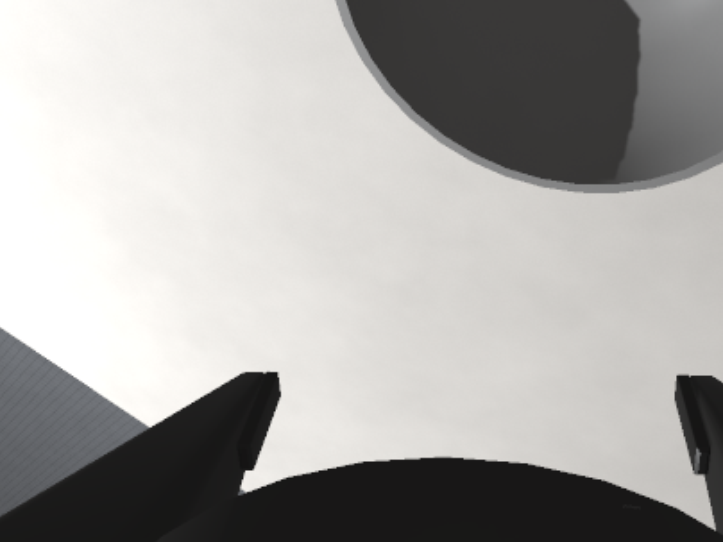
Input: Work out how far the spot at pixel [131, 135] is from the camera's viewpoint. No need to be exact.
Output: 39 centimeters
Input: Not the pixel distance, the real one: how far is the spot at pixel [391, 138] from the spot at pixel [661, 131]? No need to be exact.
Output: 11 centimeters
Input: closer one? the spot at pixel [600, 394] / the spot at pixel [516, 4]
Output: The spot at pixel [516, 4]
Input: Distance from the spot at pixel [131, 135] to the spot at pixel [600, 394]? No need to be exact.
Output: 22 centimeters
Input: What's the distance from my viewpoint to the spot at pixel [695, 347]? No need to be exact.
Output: 35 centimeters
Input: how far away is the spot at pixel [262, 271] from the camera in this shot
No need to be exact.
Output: 42 centimeters
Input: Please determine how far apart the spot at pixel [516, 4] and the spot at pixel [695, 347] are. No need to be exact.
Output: 16 centimeters
